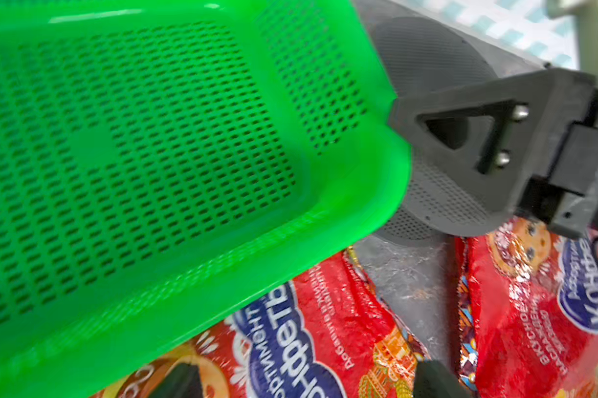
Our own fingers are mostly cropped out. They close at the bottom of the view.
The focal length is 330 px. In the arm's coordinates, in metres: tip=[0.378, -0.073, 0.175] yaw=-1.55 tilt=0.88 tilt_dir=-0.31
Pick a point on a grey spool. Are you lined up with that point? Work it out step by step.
Grey spool: pixel (430, 61)
Going straight down, the gripper lands at: (232, 354)
Offset right in the image ≈ 0.163 m
Offset up in the image ≈ 0.231 m
Image right, in the arm's axes = (cos(yaw), sin(yaw)) = (cos(-1.55), sin(-1.55)) = (0.021, -1.000)
Image up, in the arm's axes = (-sin(yaw), cos(yaw)) = (1.000, 0.021)
Move = offset right × image right + offset up × image up = 0.163 × (0.021, -1.000) + 0.231 × (1.000, 0.021) = (0.234, -0.158) m
Goal = tip + move = (0.378, -0.073) + (0.234, -0.158) = (0.612, -0.231) m
Distance to move = √(0.234² + (-0.158)²) = 0.282 m
Lined up (within 0.02 m)? 0.282 ≥ 0.02, so no
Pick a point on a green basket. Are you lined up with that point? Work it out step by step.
Green basket: pixel (113, 142)
Going straight down, the gripper lands at: (232, 354)
Offset right in the image ≈ -0.090 m
Offset up in the image ≈ 0.135 m
Image right, in the arm's axes = (cos(yaw), sin(yaw)) = (cos(-1.55), sin(-1.55)) = (0.021, -1.000)
Image up, in the arm's axes = (-sin(yaw), cos(yaw)) = (1.000, 0.021)
Move = offset right × image right + offset up × image up = -0.090 × (0.021, -1.000) + 0.135 × (1.000, 0.021) = (0.133, 0.093) m
Goal = tip + move = (0.378, -0.073) + (0.133, 0.093) = (0.511, 0.020) m
Distance to move = √(0.133² + 0.093²) = 0.162 m
Lined up (within 0.02 m)? 0.162 ≥ 0.02, so no
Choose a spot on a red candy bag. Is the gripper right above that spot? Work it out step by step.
Red candy bag: pixel (550, 344)
Going straight down, the gripper lands at: (232, 354)
Offset right in the image ≈ 0.302 m
Offset up in the image ≈ -0.002 m
Image right, in the arm's axes = (cos(yaw), sin(yaw)) = (cos(-1.55), sin(-1.55)) = (0.021, -1.000)
Image up, in the arm's axes = (-sin(yaw), cos(yaw)) = (1.000, 0.021)
Move = offset right × image right + offset up × image up = 0.302 × (0.021, -1.000) + (-0.002) × (1.000, 0.021) = (0.004, -0.302) m
Goal = tip + move = (0.378, -0.073) + (0.004, -0.302) = (0.382, -0.375) m
Distance to move = √(0.004² + (-0.302)²) = 0.302 m
Lined up (within 0.02 m)? 0.302 ≥ 0.02, so no
